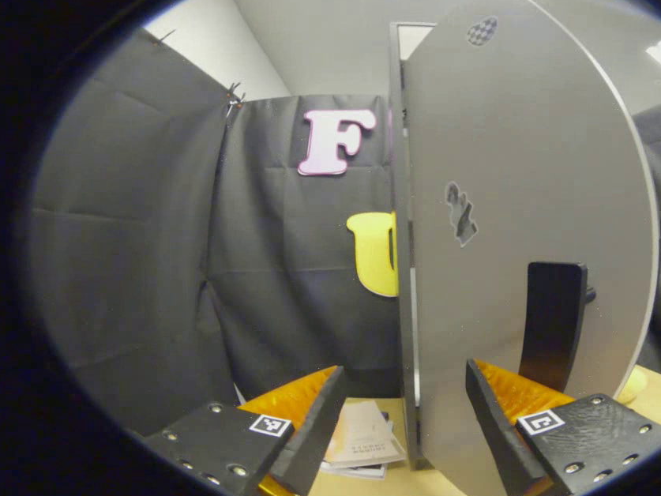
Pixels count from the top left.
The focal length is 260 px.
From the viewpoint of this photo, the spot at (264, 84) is 189.3 cm away.
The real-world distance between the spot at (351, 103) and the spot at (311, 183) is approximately 49.5 cm.
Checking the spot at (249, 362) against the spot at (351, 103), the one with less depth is the spot at (249, 362).
